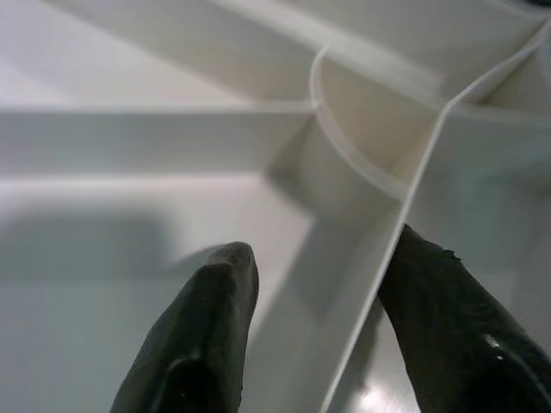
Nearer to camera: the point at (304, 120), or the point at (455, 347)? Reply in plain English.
The point at (455, 347).
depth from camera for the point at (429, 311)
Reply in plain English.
I'd say 6.8 cm.
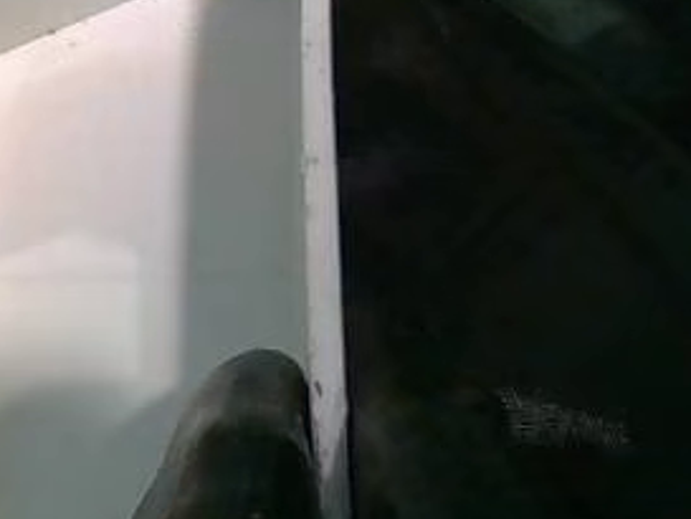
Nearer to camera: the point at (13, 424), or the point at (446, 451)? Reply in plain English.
The point at (446, 451).
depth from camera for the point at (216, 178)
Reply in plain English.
I'd say 12.3 cm.
